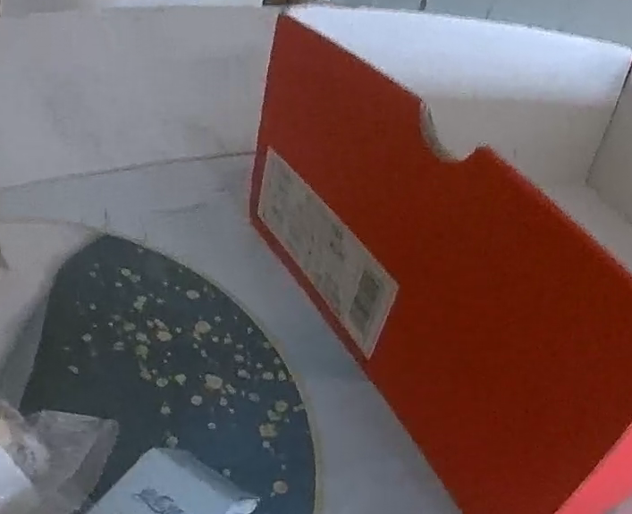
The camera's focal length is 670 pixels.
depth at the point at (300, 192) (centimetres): 28.0
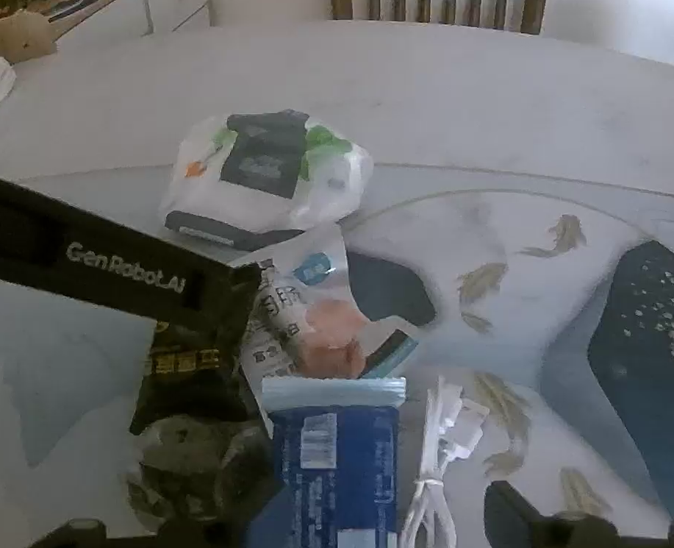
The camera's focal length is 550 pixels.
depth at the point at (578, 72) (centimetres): 46.7
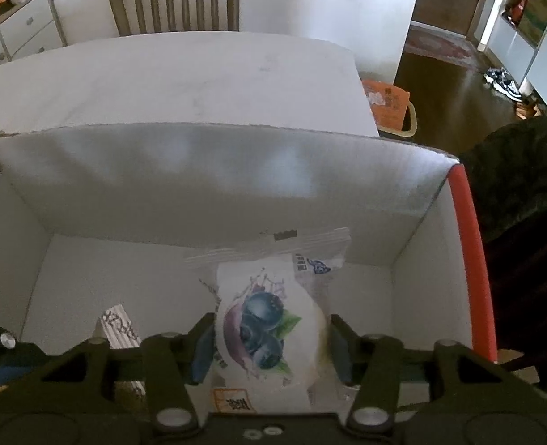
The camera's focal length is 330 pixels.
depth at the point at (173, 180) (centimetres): 17.0
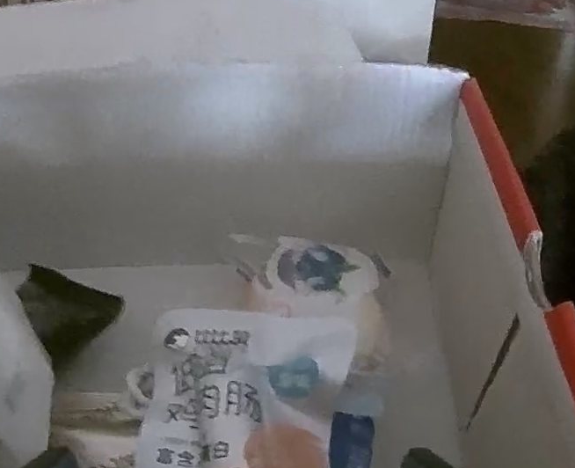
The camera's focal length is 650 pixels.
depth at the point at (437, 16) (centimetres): 234.1
